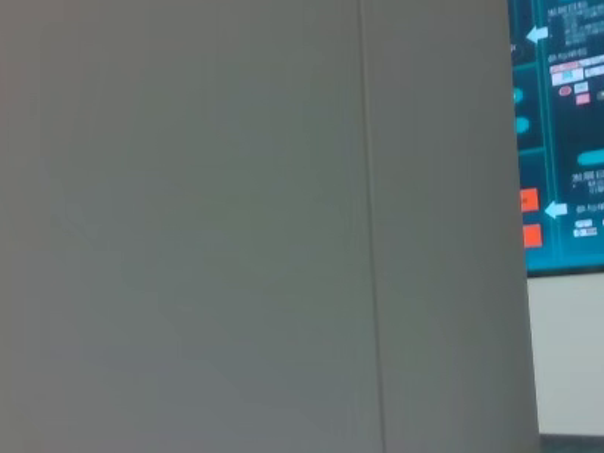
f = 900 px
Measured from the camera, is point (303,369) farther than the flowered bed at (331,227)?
I don't see any flowered bed in this image.
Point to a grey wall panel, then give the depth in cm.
(138,229), 45.8 centimeters
